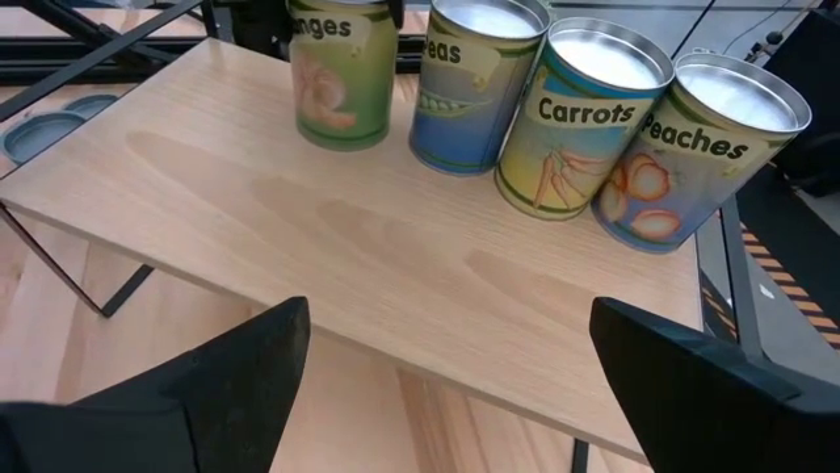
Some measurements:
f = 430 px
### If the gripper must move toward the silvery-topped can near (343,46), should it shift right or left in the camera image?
Left.

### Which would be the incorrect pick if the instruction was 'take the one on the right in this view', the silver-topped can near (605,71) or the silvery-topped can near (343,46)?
The silvery-topped can.

